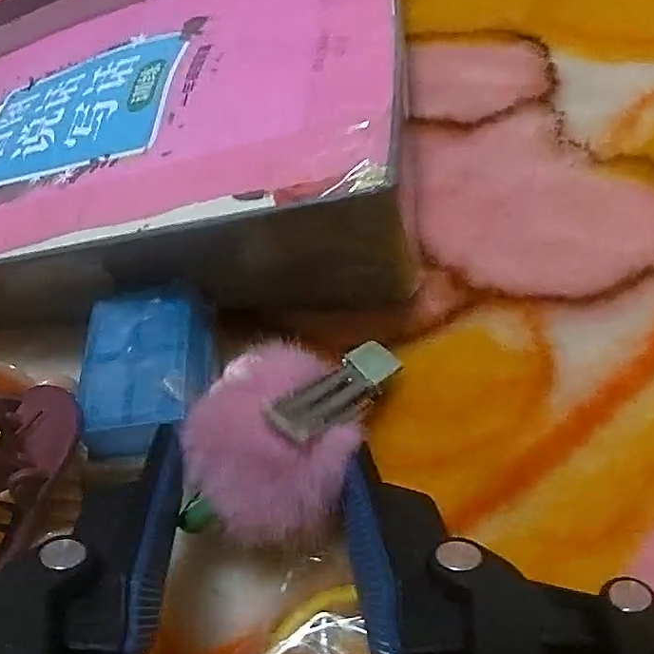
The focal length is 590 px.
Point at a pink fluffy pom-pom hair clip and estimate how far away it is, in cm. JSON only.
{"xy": [272, 440], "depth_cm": 11.1}
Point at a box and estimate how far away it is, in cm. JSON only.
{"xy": [187, 105], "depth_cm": 22.0}
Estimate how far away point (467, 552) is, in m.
0.077
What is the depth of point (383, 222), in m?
0.121
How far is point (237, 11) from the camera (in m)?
0.255
